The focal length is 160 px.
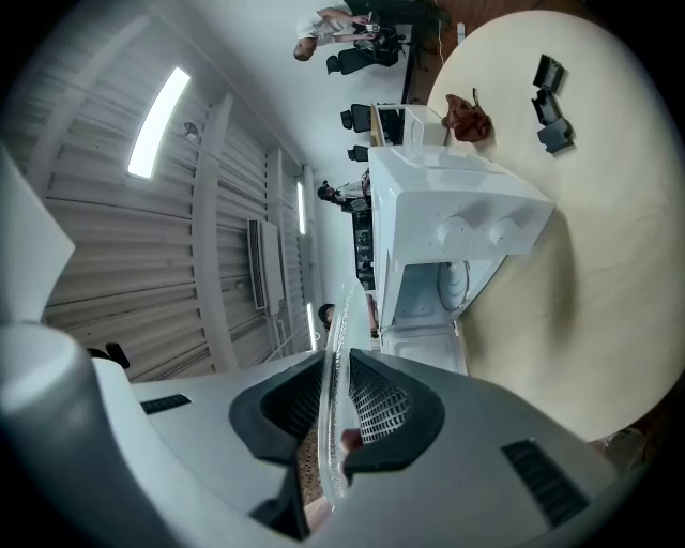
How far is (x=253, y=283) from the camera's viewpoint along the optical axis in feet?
7.85

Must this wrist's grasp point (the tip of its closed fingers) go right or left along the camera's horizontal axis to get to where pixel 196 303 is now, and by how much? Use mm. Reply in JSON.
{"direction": "left", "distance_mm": 1713}

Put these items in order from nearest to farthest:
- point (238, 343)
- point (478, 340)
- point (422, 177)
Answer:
point (422, 177), point (478, 340), point (238, 343)

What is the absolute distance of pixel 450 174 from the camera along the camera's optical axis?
0.515ft

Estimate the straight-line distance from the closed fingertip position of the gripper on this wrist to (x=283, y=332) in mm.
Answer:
3244

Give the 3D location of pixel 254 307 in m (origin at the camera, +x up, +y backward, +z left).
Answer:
(-0.655, -2.658, 1.527)

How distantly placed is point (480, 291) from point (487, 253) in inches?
7.46

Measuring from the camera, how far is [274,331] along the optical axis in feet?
9.17

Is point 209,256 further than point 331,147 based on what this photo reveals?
No

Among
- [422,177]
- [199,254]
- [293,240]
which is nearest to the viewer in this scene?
[422,177]

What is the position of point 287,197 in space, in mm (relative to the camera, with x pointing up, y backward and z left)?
(1855, -3753, 1312)

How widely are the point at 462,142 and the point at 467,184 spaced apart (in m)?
0.34

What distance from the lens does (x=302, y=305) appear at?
14.999ft

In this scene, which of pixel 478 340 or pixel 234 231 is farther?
pixel 234 231

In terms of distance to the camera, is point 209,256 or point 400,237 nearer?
point 400,237

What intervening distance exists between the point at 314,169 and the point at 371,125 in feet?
8.71

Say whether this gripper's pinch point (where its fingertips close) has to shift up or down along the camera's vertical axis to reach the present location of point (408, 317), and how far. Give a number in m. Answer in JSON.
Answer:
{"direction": "down", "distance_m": 0.093}

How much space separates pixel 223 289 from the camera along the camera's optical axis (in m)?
2.01

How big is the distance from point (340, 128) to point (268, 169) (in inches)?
70.02

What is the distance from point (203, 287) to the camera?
1.56m

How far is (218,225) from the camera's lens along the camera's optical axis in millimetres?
1954

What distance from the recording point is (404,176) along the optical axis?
16.1 centimetres

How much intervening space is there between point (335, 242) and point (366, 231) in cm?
94.2

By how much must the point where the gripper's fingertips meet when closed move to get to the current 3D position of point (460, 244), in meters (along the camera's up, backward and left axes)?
(0.083, -0.049, -0.143)

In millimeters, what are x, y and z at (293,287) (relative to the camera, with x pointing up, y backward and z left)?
(-427, -4136, 1203)

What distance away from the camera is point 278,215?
10.296 feet

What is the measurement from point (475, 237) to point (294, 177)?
501.7cm
